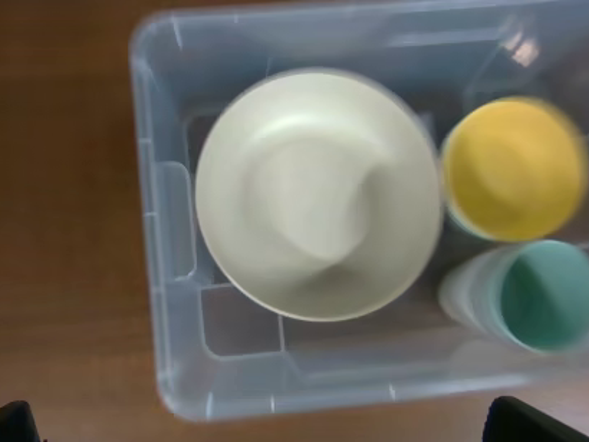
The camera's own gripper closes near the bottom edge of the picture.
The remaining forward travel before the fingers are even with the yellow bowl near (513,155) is 358 millimetres.
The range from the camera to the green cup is 397 millimetres.
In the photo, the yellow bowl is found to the right of the gripper.
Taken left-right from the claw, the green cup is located 218 millimetres to the right.
